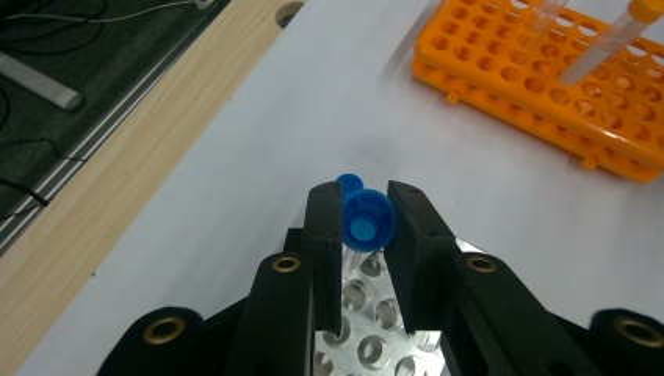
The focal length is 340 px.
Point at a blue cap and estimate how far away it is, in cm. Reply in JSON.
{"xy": [367, 210], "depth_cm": 9.8}
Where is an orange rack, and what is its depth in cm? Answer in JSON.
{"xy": [599, 116], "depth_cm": 28.1}
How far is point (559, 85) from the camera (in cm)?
29.3
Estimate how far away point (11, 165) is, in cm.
105.3
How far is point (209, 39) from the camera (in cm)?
40.1
